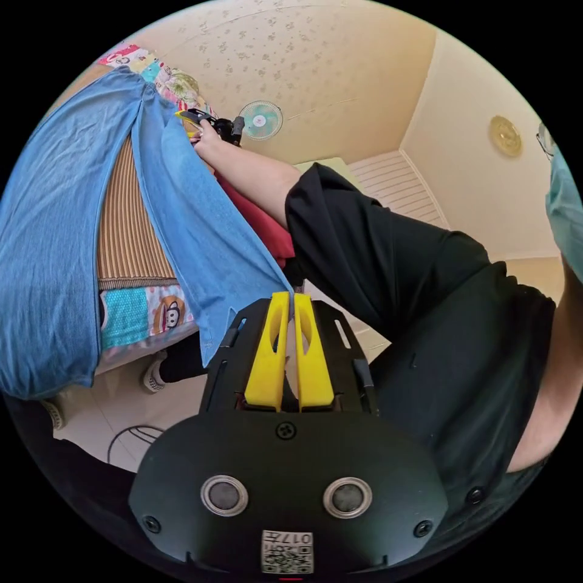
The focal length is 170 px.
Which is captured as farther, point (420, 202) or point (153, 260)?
point (420, 202)

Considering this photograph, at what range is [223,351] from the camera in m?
0.077

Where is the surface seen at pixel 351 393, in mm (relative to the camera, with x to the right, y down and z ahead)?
(24, 40, 62)

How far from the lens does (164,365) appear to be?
0.455m

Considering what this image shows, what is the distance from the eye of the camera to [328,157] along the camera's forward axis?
1.744m

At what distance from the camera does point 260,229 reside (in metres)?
0.427

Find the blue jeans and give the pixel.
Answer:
[182, 206]

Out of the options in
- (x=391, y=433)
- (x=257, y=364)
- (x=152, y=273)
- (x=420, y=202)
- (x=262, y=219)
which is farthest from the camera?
(x=420, y=202)

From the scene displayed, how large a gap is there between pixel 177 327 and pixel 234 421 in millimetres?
251

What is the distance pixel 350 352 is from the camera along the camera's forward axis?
80mm

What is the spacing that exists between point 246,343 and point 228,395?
0.090 ft

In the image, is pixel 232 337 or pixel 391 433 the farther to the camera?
pixel 232 337

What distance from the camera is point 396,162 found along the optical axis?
1.791 meters

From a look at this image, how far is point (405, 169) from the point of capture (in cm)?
179.5

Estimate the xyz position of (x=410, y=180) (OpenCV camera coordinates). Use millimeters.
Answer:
(1714, -1715, 1830)

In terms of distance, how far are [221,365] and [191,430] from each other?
0.033 metres

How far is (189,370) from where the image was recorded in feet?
1.445

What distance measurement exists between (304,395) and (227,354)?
0.040 m
